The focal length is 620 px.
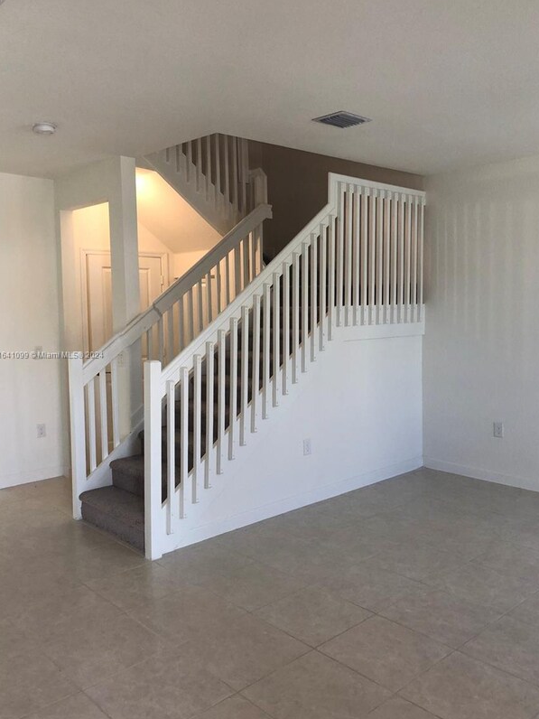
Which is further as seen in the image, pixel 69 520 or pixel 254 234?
pixel 254 234

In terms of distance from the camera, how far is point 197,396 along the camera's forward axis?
377cm

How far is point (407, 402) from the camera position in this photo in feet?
17.7

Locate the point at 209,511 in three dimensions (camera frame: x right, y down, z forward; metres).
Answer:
(-0.38, 0.95, 3.91)

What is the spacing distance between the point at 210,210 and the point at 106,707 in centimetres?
390

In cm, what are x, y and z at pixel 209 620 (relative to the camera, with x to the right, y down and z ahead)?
(-28, 121, 290)

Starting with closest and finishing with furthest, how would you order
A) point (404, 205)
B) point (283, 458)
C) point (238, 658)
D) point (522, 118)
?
point (238, 658)
point (522, 118)
point (283, 458)
point (404, 205)

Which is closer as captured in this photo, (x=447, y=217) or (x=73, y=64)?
(x=73, y=64)

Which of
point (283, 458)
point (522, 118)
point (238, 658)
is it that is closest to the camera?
point (238, 658)

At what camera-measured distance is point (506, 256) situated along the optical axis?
484cm

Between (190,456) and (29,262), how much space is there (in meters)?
2.34

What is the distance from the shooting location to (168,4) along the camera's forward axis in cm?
222

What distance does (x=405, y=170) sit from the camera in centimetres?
511

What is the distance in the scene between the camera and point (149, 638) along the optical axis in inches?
108

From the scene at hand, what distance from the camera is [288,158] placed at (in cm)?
678

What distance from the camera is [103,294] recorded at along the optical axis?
6.01 meters

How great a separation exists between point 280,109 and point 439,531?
274 centimetres

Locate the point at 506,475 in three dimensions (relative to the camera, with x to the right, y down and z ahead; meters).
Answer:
(1.89, 0.92, 4.94)

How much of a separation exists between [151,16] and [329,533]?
3018 millimetres

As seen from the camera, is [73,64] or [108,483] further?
[108,483]

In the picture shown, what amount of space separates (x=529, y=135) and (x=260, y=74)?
205cm

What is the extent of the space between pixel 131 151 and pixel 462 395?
128 inches

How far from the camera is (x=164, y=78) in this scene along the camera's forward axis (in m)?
2.94
